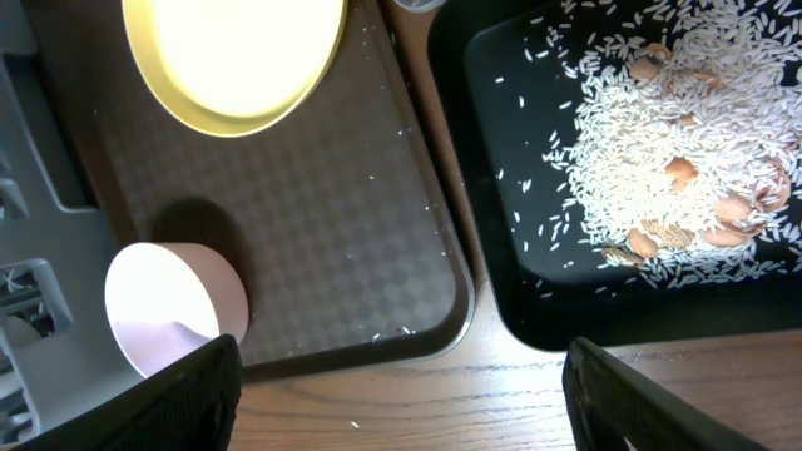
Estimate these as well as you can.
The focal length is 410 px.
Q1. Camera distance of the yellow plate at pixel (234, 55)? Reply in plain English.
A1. Looks like 11.4 inches.

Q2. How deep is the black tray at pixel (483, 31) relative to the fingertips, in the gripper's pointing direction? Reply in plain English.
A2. 7.1 inches.

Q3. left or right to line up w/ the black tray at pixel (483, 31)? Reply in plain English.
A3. It's right for the black tray at pixel (483, 31).

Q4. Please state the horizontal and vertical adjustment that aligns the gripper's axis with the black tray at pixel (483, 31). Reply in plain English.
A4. Move 1.9 inches to the right and 2.9 inches up.

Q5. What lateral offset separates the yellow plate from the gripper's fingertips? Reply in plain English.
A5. For the yellow plate: 4.7 inches to the left.

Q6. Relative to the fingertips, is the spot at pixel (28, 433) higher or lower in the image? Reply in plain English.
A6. The spot at pixel (28, 433) is lower in the image.

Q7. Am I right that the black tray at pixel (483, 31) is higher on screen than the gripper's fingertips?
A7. Yes.

